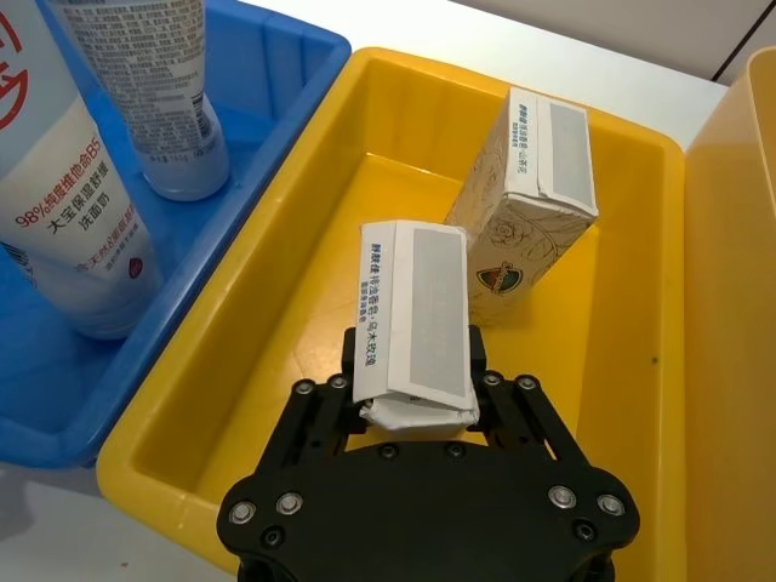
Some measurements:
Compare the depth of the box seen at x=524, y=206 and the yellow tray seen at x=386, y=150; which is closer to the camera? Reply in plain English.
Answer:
Should be the box.
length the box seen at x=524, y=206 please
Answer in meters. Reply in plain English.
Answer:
Looks like 0.099 meters.
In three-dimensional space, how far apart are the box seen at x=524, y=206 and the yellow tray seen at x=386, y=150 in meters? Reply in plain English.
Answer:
It's about 0.161 meters.
